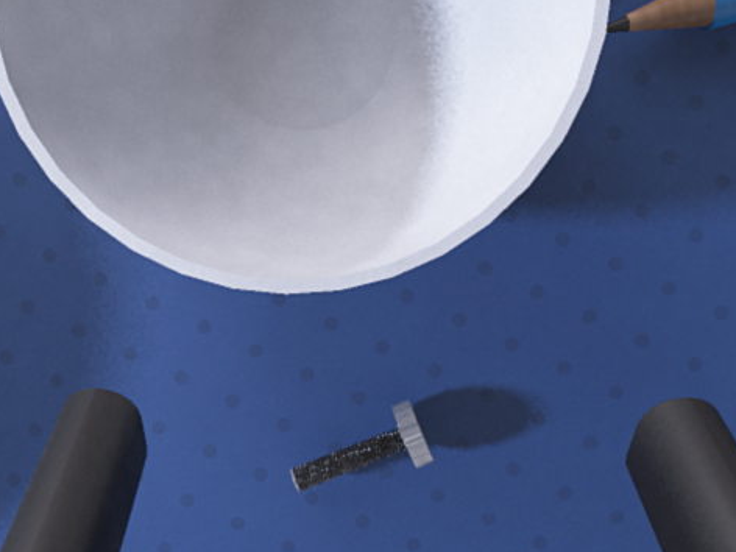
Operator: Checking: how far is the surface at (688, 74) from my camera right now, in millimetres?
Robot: 219 millimetres
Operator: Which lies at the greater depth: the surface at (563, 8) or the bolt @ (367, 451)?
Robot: the bolt @ (367, 451)
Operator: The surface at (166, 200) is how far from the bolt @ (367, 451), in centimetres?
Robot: 9.5 centimetres
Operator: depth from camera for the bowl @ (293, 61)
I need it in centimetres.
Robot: 21.1 centimetres
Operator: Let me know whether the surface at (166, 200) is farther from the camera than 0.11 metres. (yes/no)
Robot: yes
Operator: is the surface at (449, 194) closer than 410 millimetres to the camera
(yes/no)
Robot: yes
